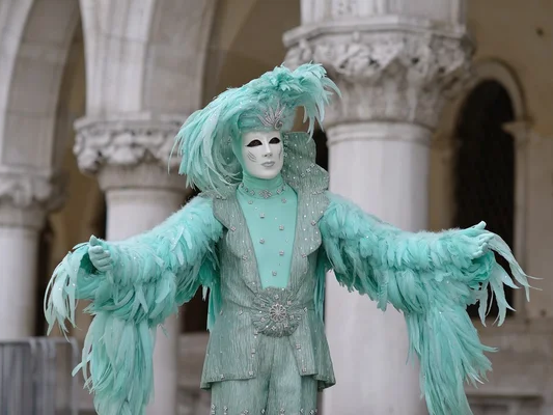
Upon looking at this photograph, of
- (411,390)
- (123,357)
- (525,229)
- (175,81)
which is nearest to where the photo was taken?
(123,357)

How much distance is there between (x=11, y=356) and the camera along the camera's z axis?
18.1 metres

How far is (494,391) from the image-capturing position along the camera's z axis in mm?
18968

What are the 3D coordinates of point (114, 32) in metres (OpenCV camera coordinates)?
(-1.04, -1.12, 16.32)

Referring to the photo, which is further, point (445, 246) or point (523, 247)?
point (523, 247)

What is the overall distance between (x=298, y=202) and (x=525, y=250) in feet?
36.8

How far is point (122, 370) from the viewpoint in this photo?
7562 mm

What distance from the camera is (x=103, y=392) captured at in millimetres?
7576

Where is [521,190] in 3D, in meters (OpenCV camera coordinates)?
(1.88, -0.13, 19.52)

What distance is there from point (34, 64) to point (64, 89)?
0.42 metres

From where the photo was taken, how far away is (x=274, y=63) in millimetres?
20668

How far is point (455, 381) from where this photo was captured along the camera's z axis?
25.9 ft

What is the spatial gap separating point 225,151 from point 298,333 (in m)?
0.69

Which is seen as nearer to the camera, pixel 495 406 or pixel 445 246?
pixel 445 246

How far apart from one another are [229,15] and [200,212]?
913 centimetres

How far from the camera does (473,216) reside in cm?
2061

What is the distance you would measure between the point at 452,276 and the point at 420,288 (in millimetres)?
173

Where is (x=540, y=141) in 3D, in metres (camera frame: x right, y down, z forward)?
(2.00, -0.50, 19.24)

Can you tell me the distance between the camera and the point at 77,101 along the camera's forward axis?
23803 millimetres

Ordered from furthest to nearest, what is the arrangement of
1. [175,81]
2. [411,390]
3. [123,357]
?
[175,81] > [411,390] > [123,357]

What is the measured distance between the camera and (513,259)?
7.54m

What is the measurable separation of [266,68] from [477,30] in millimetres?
1711

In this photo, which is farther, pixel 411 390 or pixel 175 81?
pixel 175 81
